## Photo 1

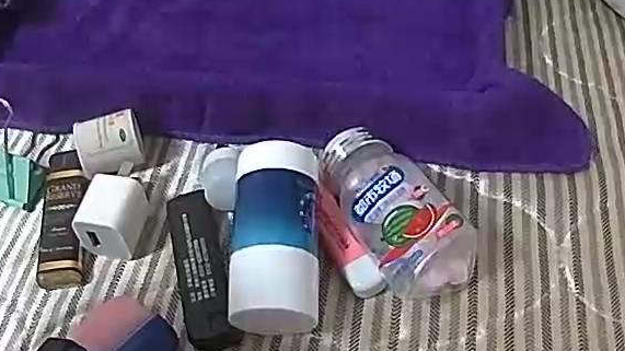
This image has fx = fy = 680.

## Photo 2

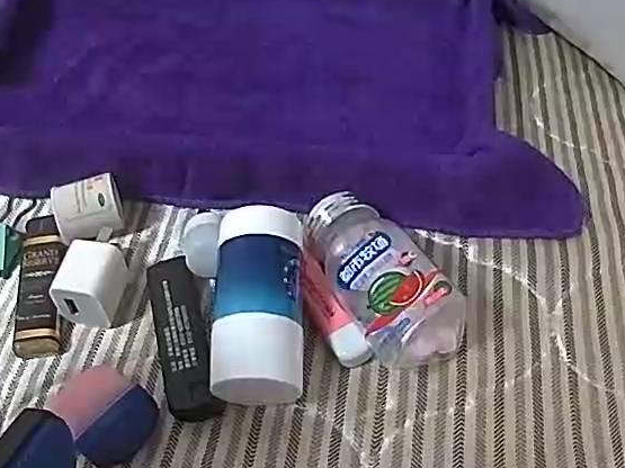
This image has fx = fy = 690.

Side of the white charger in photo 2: left.
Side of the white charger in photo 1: left.
